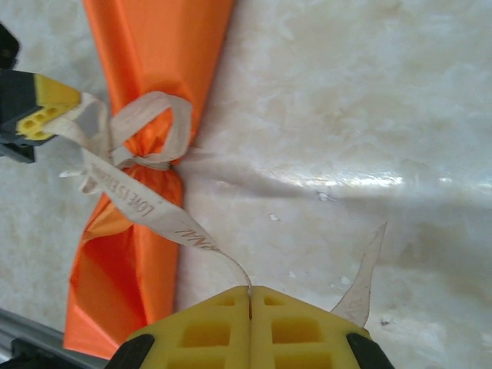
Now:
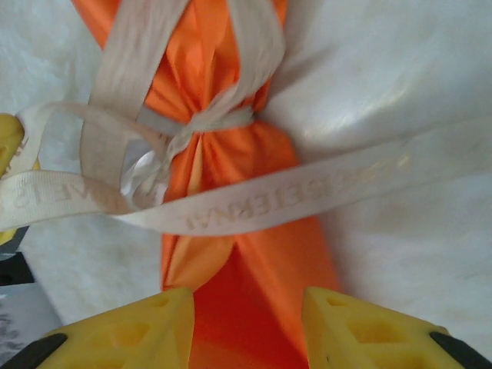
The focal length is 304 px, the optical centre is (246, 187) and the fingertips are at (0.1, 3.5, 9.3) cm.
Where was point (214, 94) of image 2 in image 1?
[150, 152]
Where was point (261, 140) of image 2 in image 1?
[166, 180]
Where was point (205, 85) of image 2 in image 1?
[148, 146]
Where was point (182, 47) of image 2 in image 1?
[145, 127]
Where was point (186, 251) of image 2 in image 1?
[106, 217]
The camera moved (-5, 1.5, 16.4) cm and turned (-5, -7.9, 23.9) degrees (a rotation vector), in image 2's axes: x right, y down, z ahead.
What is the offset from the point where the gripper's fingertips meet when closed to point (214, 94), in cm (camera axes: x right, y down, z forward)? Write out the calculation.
In image 1: (150, 152)
Lens distortion: small
With the camera's turn undone = (150, 152) rotated by (5, 7.9, -23.9) degrees = (182, 160)
Shift in y = 160 - 94 = 66 px
Pixels from centre = 160 - 187 = -27 px
Depth = (focal length * move down - pixels from centre * move ahead) / shift = (304 * 1.5 - (-27) * 16.4) / 66 = (456 - (-442.8)) / 66 = 898.8 / 66 = 13.6 cm
Right of the camera = (x - centre x) * depth / focal length = (214 - 246) * 13.6 / 304 = -1.4 cm
Down from the camera = (y - centre y) * depth / focal length = (94 - 187) * 13.6 / 304 = -4.2 cm
From the fingertips = (right, down, depth) - fingertips = (-1.4, -4.2, 13.6) - (0.1, 3.5, 9.3) = (-1.5, -7.7, 4.3) cm
Between the fingers? no
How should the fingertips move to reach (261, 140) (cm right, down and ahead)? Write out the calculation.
In image 1: (166, 180)
Lens distortion: small
With the camera's turn undone = (166, 180) rotated by (5, 7.9, -23.9) degrees = (207, 178)
Shift in x = 207 - 261 = -54 px
Pixels from centre = 207 - 246 = -39 px
Depth = (focal length * move right - pixels from centre * move ahead) / shift = (304 * (-5) - (-39) * 16.4) / (-54) = (-1520 - (-639.6)) / (-54) = -880.4 / (-54) = 16.3 cm
Right of the camera = (x - centre x) * depth / focal length = (261 - 246) * 16.3 / 304 = 0.8 cm
Down from the camera = (y - centre y) * depth / focal length = (140 - 187) * 16.3 / 304 = -2.5 cm
From the fingertips = (right, down, depth) - fingertips = (0.8, -2.5, 16.3) - (0.1, 3.5, 9.3) = (0.7, -6.0, 7.0) cm
Between the fingers? no
